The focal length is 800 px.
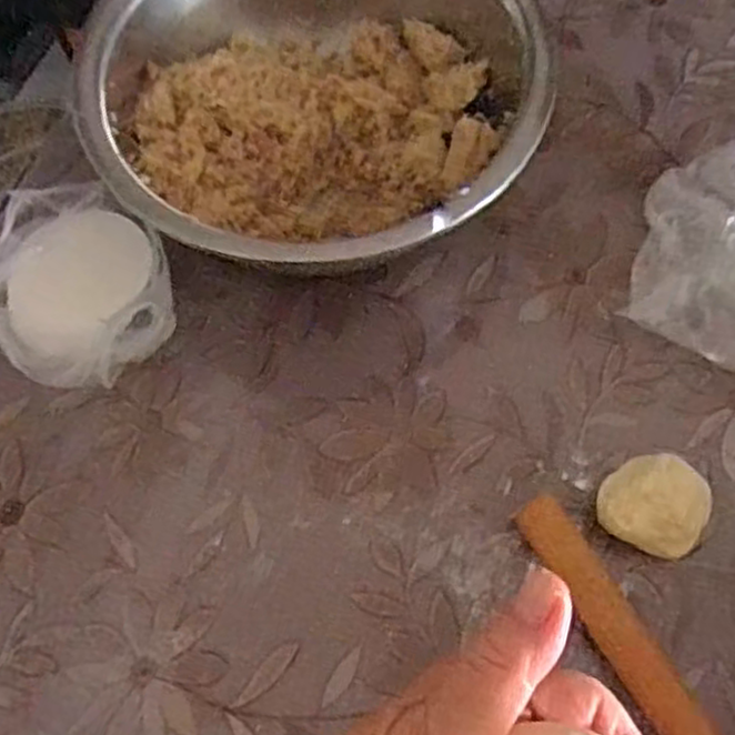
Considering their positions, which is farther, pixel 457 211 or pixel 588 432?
pixel 588 432

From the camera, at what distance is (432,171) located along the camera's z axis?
595mm

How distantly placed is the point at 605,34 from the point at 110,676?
0.627 m

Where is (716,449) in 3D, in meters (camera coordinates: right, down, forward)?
(0.231, 0.054, 0.535)

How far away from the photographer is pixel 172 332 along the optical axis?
558 millimetres

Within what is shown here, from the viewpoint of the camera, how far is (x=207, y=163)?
562mm

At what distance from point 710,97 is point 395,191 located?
0.286 meters

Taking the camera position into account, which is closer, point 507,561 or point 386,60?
point 507,561

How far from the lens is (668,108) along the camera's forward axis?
26.36 inches

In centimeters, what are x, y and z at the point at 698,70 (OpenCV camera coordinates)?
(27.8, -24.9, 68.2)

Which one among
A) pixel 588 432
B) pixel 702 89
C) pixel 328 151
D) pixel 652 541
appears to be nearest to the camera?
pixel 652 541

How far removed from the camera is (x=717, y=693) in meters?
0.476

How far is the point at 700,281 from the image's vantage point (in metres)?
0.557

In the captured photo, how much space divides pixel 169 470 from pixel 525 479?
0.785 ft

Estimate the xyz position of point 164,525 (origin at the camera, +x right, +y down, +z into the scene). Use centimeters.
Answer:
(-13.4, 10.4, 51.9)

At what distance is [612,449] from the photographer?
0.534 metres

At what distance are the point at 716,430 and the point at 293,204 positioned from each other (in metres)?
0.337

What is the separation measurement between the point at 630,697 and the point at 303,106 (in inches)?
17.74

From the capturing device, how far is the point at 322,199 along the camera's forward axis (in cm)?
61.6

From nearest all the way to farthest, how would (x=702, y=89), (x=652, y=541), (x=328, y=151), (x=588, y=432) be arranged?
(x=652, y=541), (x=588, y=432), (x=328, y=151), (x=702, y=89)

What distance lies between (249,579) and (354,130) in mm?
338

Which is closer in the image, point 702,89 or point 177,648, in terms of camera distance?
point 177,648

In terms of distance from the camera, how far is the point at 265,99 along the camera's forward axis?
0.584m
